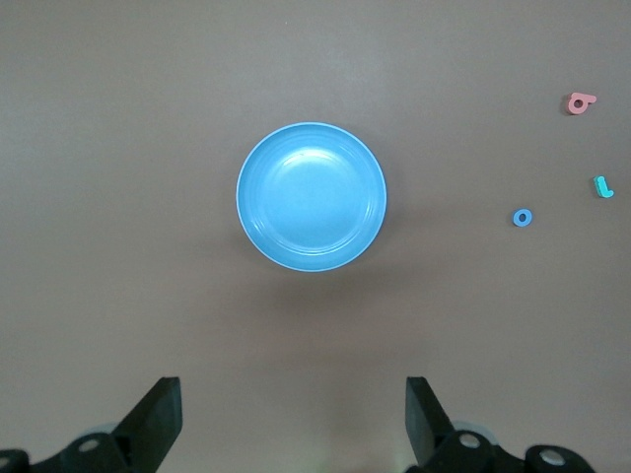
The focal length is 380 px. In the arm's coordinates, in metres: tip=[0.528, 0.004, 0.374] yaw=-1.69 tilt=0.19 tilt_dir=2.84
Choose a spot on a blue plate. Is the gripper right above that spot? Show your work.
Blue plate: pixel (312, 184)
Where the gripper would land: (320, 211)
Offset right in the picture ≈ -0.010 m
Offset up in the picture ≈ 0.037 m
Picture right, in the arm's axes = (cos(yaw), sin(yaw)) = (cos(-1.69), sin(-1.69)) = (-0.119, -0.993)
Picture up, in the arm's axes = (-sin(yaw), cos(yaw)) = (0.993, -0.119)
Move = offset right · picture right + offset up · picture up = -0.010 · (-0.119, -0.993) + 0.037 · (0.993, -0.119) = (0.038, 0.006) m
New position = tip + move = (0.528, 0.004) + (0.038, 0.006) = (0.566, 0.010) m
Distance to move = √(0.038² + 0.006²) = 0.038 m
Lined up (within 0.02 m)? 0.038 ≥ 0.02, so no
